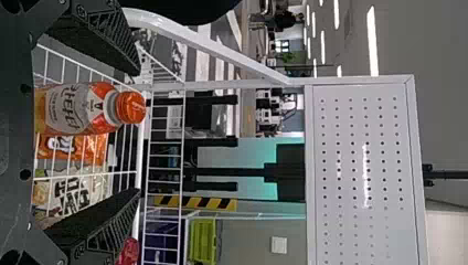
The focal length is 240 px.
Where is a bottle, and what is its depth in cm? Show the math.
Pixel: (80, 108)
Edges: (89, 83), (89, 134)
Size in pixels = 134 − 83 = 51 px
True size ≈ 5.8 cm
Depth = focal length × true size / size in pixels = 240 × 5.8 / 51 = 27.3 cm
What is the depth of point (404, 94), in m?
0.423
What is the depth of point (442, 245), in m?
1.754
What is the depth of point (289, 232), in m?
1.940
